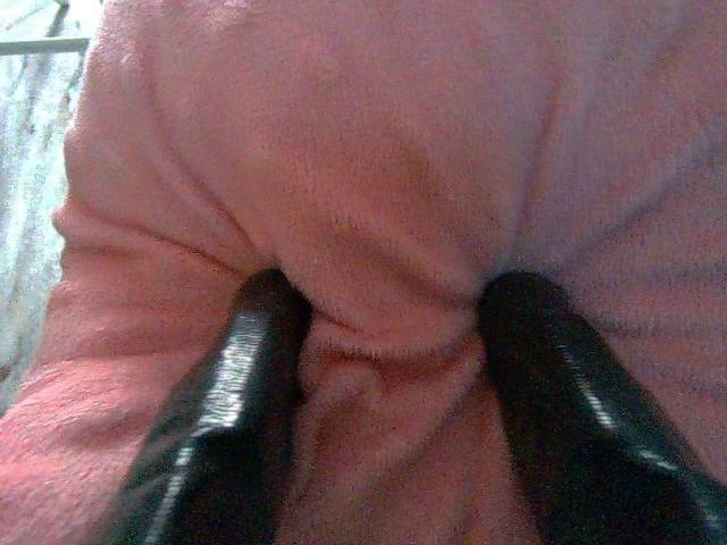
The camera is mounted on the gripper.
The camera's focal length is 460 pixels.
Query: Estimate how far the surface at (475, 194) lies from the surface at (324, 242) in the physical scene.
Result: approximately 0.027 metres
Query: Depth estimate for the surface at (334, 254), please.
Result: approximately 0.079 metres
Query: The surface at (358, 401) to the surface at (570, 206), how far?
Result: approximately 0.052 metres
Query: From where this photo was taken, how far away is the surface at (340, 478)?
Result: approximately 0.077 metres
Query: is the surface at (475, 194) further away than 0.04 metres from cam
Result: yes
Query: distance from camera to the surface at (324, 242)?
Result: approximately 0.079 metres
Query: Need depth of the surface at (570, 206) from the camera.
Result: approximately 0.085 metres
